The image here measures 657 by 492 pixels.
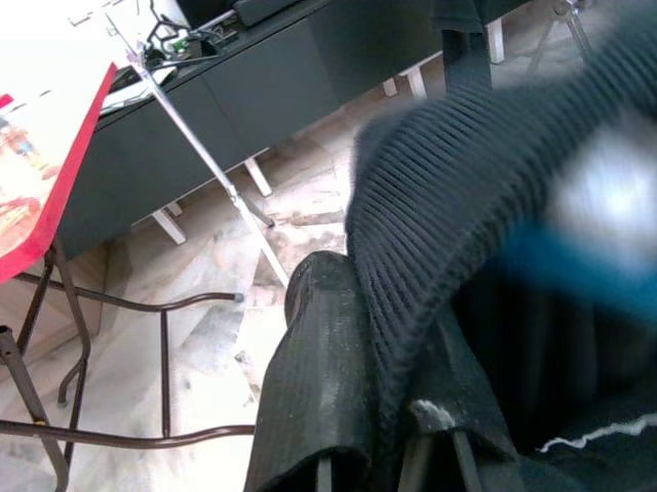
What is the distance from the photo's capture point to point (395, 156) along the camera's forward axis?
0.077 m

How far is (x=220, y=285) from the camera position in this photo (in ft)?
4.520

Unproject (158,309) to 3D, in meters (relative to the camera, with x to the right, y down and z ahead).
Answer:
(-0.483, 0.180, 1.179)

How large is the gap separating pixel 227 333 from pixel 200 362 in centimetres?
10.5

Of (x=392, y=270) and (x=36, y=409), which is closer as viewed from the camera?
(x=392, y=270)

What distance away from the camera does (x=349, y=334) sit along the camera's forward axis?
6.0 centimetres

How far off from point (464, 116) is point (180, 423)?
1156 millimetres

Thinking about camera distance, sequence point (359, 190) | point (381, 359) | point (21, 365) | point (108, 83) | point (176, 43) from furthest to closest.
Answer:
1. point (176, 43)
2. point (108, 83)
3. point (21, 365)
4. point (359, 190)
5. point (381, 359)

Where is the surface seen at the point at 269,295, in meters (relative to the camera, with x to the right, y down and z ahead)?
(-0.181, 0.151, 1.250)

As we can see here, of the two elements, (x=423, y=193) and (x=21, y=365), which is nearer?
(x=423, y=193)

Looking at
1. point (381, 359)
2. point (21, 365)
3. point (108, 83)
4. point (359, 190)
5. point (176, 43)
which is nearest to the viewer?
point (381, 359)

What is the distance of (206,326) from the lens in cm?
126.0

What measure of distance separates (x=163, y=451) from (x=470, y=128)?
115.3 cm

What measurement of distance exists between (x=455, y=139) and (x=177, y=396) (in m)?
1.203

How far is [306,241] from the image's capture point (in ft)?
4.486

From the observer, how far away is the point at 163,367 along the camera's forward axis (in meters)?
1.036

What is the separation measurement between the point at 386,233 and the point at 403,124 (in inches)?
0.93

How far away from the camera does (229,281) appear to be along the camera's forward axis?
4.500 ft

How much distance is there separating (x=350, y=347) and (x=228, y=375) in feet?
3.693

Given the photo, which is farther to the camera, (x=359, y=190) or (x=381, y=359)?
(x=359, y=190)

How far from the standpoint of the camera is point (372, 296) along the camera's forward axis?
0.066m

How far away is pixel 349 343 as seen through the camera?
0.195 feet

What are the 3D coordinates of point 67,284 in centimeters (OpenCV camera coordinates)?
(-63.7, 9.5, 101.3)
